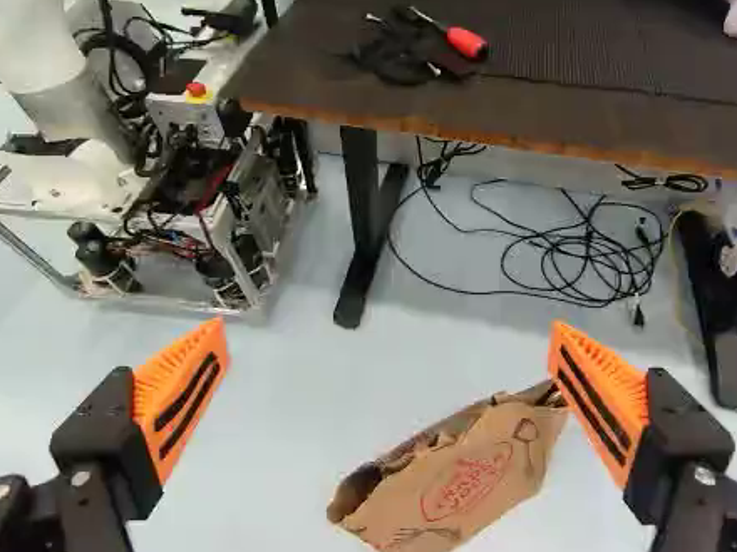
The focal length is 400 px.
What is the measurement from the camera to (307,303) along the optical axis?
3.506 ft

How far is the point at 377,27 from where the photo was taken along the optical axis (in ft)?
1.866

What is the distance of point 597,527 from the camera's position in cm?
76.6

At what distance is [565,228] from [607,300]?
0.812ft

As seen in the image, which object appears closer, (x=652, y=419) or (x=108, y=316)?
(x=652, y=419)

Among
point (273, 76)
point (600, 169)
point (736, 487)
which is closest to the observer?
point (736, 487)

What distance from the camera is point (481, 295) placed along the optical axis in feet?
3.449

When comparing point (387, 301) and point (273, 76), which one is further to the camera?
point (387, 301)

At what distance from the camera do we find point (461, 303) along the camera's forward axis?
1041 millimetres

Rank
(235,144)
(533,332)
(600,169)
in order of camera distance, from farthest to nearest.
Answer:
(600,169) > (533,332) > (235,144)

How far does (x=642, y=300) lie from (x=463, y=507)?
2.353 ft

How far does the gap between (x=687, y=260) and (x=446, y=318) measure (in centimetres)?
69.4

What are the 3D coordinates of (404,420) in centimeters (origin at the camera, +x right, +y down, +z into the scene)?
(8.2, 31.6, 89.6)

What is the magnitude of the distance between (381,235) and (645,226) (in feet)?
2.579

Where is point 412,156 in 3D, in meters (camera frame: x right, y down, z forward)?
(0.149, -0.394, 1.287)

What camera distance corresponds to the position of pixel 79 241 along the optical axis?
94.5 centimetres

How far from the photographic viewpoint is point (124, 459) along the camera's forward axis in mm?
119

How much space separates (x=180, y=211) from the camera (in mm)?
706

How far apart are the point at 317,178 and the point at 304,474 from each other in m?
0.864

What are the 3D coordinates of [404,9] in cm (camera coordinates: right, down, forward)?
(5.6, -41.0, 58.2)

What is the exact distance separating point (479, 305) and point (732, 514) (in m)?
0.957

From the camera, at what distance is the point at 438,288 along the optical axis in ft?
3.513

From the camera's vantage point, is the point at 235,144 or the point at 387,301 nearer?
the point at 235,144
